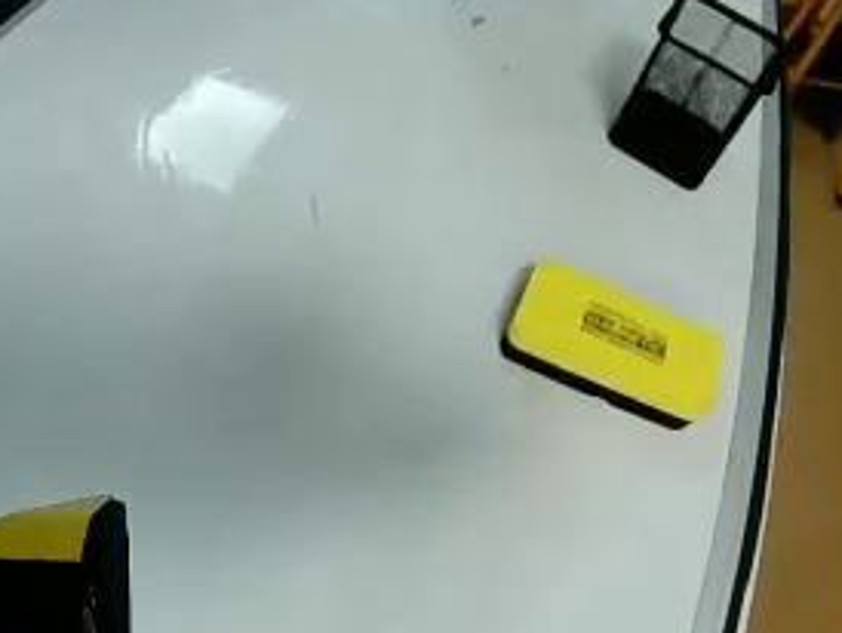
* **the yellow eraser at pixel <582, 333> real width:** 5.2 centimetres.
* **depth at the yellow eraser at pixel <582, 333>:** 31.4 centimetres.
